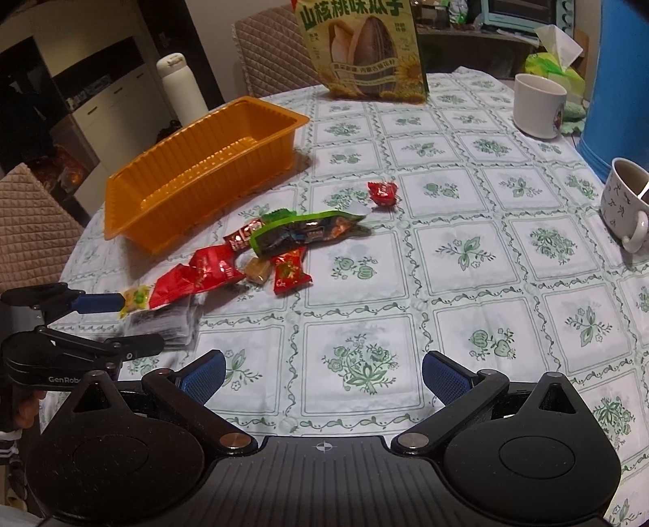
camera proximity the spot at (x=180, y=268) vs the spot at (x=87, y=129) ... spot at (x=180, y=268)
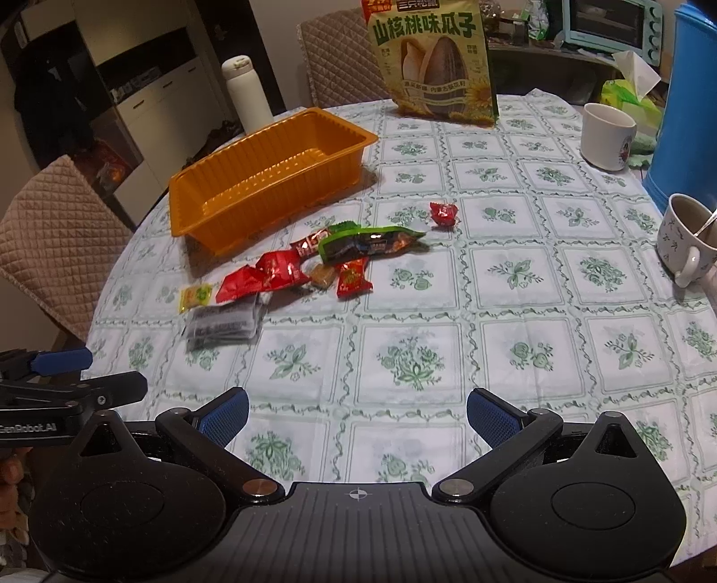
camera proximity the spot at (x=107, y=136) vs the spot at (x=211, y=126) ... spot at (x=107, y=136)
